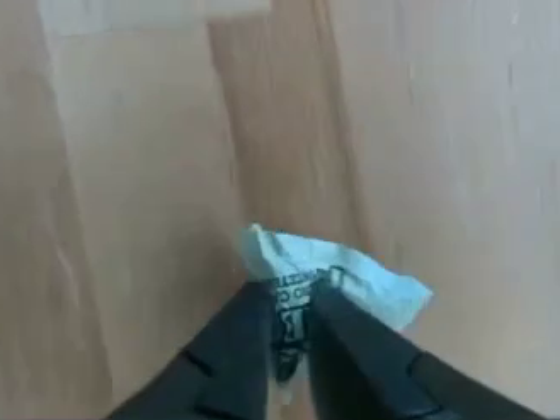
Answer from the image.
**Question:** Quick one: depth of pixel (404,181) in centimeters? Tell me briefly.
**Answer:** The camera sees pixel (404,181) at a depth of 11.3 cm.

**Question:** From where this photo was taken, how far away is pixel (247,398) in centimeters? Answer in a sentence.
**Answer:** The distance between the camera and pixel (247,398) comes out to 6.2 cm.

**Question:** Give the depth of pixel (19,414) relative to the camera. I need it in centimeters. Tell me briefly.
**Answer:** The z-distance from the camera to pixel (19,414) is 10.0 cm.

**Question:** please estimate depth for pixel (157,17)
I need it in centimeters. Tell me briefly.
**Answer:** Along the camera's viewing axis, pixel (157,17) is 10.2 cm out.

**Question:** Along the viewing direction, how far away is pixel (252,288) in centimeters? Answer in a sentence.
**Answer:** From where the picture was taken, pixel (252,288) is about 10.1 cm away.

